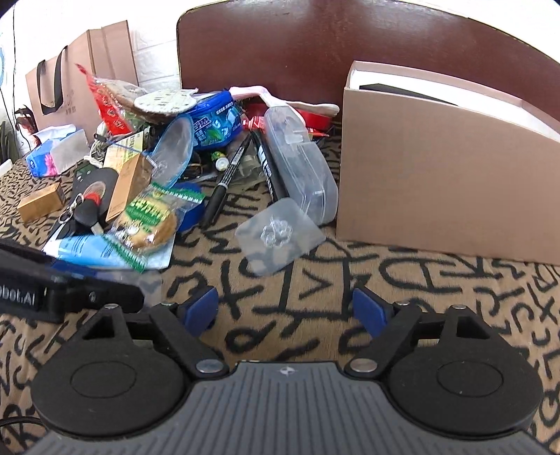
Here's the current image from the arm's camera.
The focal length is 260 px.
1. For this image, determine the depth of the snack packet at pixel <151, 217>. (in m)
Around 0.184 metres.
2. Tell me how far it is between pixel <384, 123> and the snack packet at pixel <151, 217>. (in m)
Around 0.178 metres.
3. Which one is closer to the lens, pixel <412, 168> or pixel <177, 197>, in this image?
Pixel <412, 168>.
